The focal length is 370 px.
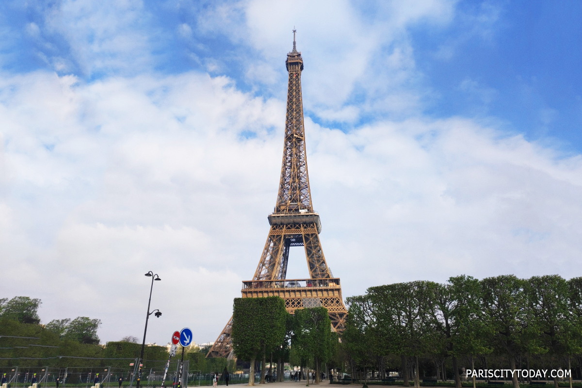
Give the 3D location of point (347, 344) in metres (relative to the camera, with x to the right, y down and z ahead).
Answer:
(6.22, 16.73, 41.28)

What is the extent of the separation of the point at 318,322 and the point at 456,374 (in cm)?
1683

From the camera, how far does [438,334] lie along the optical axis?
106 feet

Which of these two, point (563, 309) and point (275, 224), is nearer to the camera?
point (563, 309)

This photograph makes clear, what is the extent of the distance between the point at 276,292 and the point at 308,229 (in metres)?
11.8

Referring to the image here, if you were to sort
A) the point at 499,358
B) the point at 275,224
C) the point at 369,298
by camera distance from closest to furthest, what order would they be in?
1. the point at 369,298
2. the point at 499,358
3. the point at 275,224

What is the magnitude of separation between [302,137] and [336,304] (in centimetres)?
3210

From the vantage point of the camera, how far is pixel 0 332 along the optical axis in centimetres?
3884

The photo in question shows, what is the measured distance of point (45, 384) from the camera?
91.4ft

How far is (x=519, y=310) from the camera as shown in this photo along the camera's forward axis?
3041 centimetres

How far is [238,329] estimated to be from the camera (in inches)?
1538

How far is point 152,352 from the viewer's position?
166 ft

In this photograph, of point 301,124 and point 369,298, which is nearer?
point 369,298

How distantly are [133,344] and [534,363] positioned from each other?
52.8 meters

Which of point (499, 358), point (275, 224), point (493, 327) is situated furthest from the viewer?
point (275, 224)

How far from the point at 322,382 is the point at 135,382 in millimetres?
29305

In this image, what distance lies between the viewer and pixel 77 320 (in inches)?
3041

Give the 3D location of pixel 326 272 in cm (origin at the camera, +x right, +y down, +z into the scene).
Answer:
(562, 1253, 5944)

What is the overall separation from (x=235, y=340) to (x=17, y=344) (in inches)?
892

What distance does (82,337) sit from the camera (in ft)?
247

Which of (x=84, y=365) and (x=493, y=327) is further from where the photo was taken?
(x=84, y=365)

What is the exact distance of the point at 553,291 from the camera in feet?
102

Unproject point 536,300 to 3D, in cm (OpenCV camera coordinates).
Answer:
(2070, 899, 3138)
